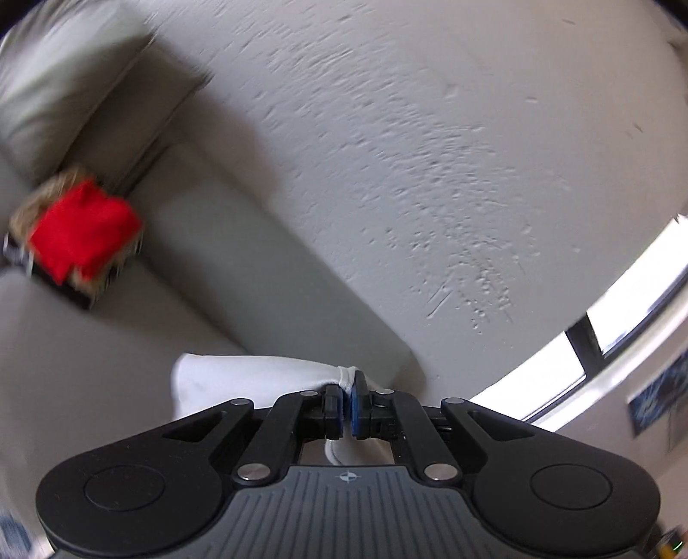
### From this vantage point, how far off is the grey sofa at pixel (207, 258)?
Approx. 71 centimeters.

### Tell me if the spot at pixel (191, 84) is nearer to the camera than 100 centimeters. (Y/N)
Y.

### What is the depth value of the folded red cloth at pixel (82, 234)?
Approx. 42 centimeters.

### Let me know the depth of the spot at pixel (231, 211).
Approx. 72 centimeters.

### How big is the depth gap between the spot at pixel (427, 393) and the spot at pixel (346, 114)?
Approx. 33 centimeters.

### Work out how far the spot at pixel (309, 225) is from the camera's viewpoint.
Approx. 82 centimeters.

